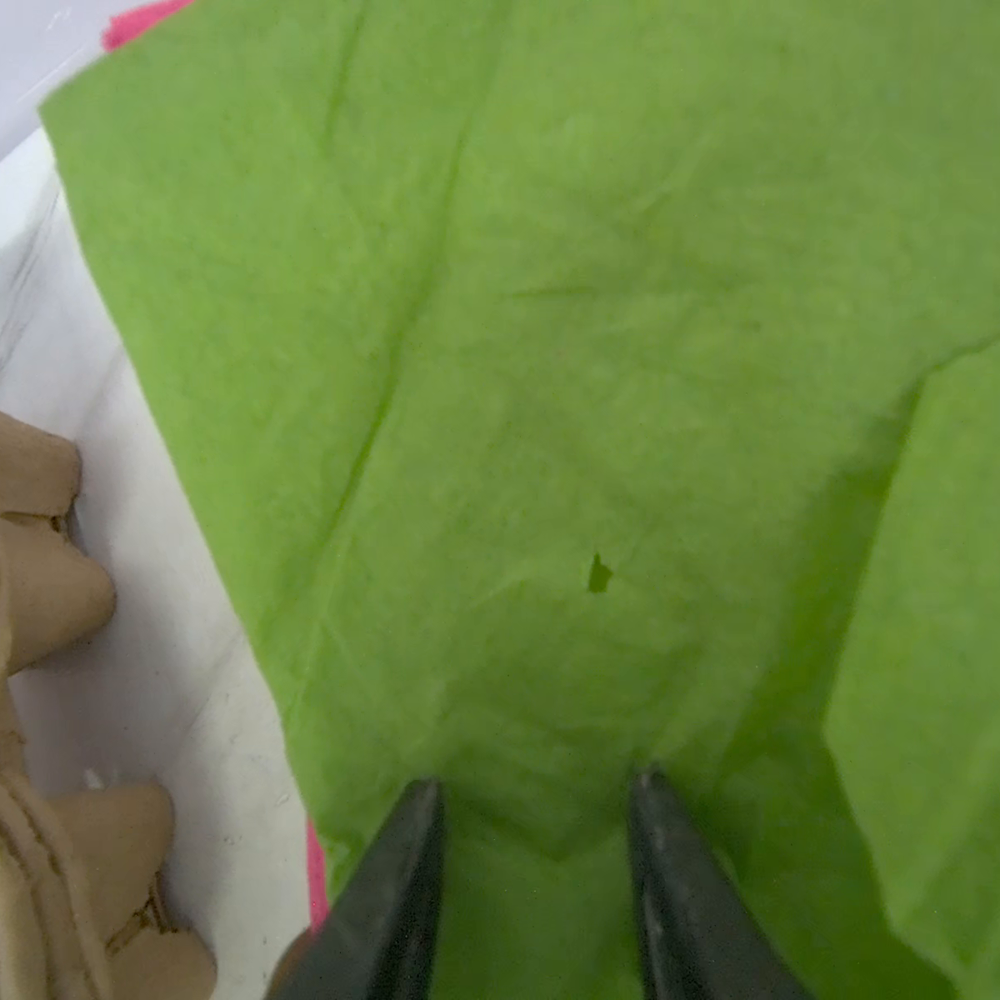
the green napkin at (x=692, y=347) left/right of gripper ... Right.
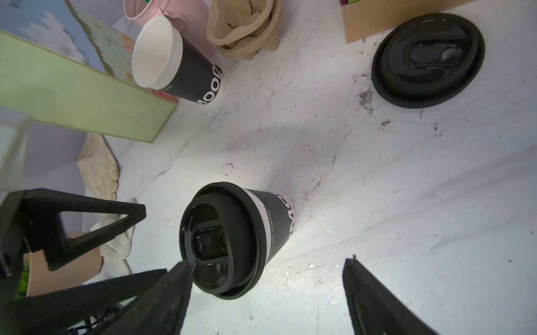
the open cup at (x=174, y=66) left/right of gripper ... Left.
